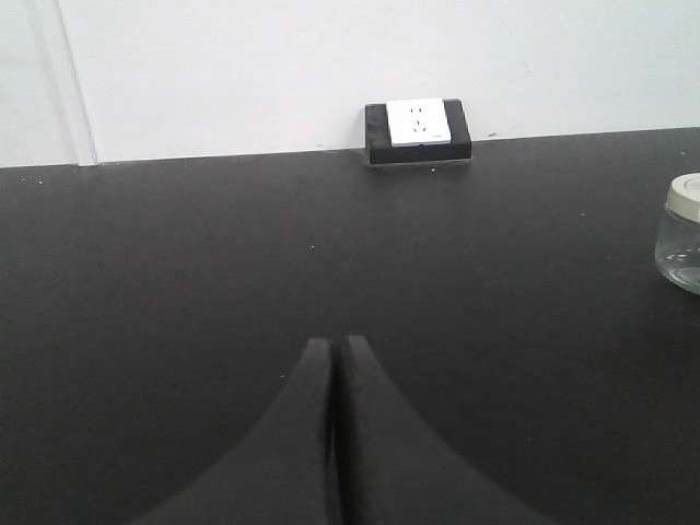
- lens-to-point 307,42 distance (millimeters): 782
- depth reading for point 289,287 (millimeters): 468
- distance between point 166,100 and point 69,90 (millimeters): 135
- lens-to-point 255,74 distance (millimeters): 799
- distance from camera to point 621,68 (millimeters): 820
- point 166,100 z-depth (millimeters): 808
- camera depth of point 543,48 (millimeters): 802
